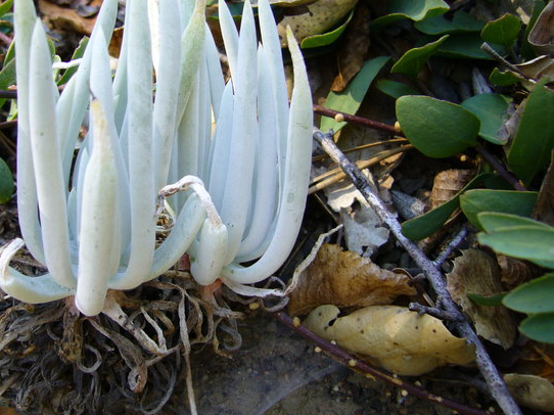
How wide does the hand have to open to take the curled dead leaf at [393, 337]?
1) 2 centimeters
2) 1 centimeter
=> 1) 2 centimeters
Depth estimate for the green foliage at [436, 125], please.
1) 35 centimeters
2) 67 centimeters
=> 1) 35 centimeters
I'd like to know the width of the green foliage at [436, 125]. A rough figure will do.
=> 2 centimeters.
How far away does the dudleya densiflora sit from the point where this was shot?
1) 122 centimeters
2) 61 centimeters
3) 30 centimeters
4) 245 centimeters
=> 3) 30 centimeters
Is the round green leaf at [411, 8] or is the curled dead leaf at [393, 337] the farther one from the camera?
1) the round green leaf
2) the curled dead leaf
=> 1) the round green leaf
Which thing is bigger actually, the green foliage at [436, 125] or the curled dead leaf at [393, 337]?
1) the green foliage
2) the curled dead leaf
=> 2) the curled dead leaf
Tell me the distance from the camera to the thick fleshy leaf at [439, 213].
1) 34 centimeters
2) 262 centimeters
3) 67 centimeters
4) 132 centimeters
=> 1) 34 centimeters
